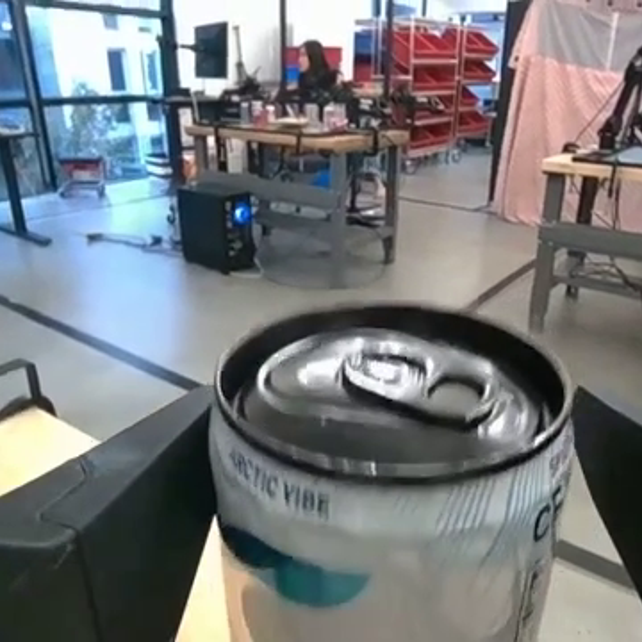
jaw tip to the silver can @ column 393, row 434 distance (centimeters) = 2.8
